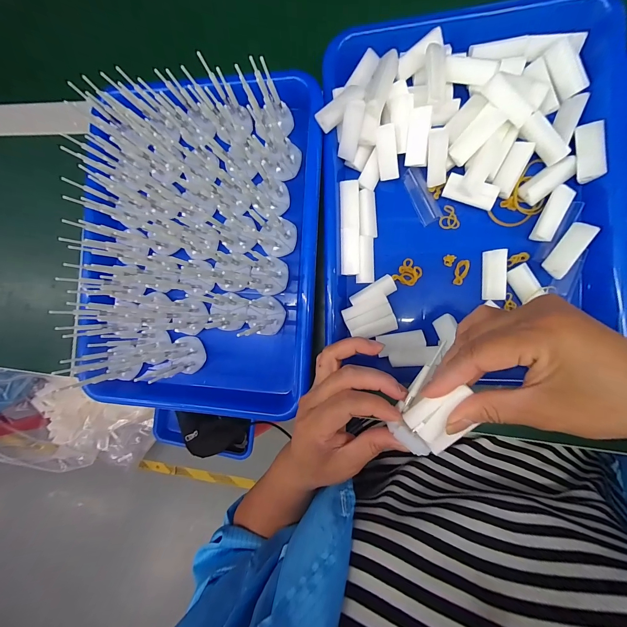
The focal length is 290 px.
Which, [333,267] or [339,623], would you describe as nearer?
[339,623]

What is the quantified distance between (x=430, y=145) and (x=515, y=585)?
32.6cm

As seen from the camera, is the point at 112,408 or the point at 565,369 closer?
the point at 565,369

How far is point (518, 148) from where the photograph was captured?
0.868 ft

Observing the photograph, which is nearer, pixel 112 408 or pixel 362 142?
pixel 362 142

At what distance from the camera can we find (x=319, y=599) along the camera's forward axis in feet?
0.577

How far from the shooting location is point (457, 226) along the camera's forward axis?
11.20 inches

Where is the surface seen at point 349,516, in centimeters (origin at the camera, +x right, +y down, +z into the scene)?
(2.7, 15.3, 22.0)

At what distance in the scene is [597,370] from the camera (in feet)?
0.458

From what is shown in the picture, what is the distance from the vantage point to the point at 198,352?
309mm

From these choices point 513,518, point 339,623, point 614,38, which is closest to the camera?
point 339,623

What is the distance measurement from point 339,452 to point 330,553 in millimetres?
61

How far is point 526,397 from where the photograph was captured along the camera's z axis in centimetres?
16.3

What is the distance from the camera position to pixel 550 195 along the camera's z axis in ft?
0.863

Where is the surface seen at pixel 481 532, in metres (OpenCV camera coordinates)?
(0.121, 0.157, 0.210)

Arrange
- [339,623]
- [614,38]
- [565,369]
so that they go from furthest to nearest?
[614,38]
[339,623]
[565,369]

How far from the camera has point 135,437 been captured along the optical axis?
3.291 feet

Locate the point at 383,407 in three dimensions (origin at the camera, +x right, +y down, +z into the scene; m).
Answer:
(0.048, 0.064, 0.199)

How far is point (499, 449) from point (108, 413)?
888 mm

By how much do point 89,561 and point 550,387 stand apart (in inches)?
71.09

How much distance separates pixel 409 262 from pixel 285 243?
12.6 centimetres

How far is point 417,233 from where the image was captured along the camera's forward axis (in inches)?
11.55

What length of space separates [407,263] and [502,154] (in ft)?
0.408
